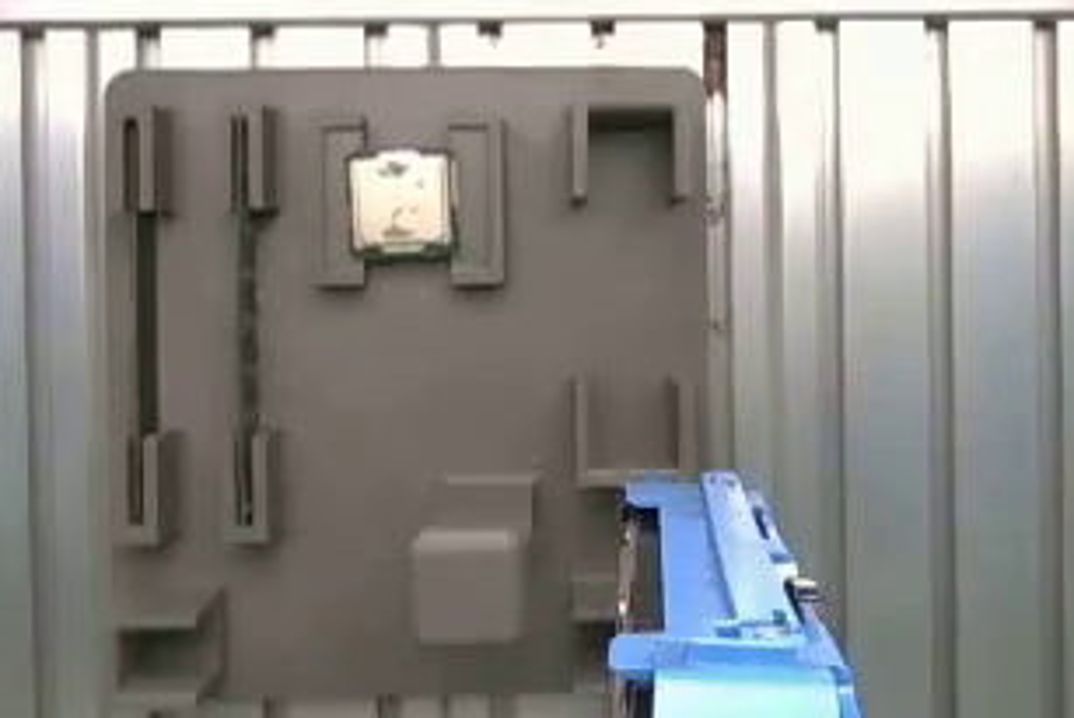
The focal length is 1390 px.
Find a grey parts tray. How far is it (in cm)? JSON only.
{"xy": [407, 295], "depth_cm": 47.8}
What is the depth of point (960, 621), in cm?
50.1
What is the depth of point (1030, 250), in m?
0.502
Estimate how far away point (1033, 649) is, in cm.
50.2
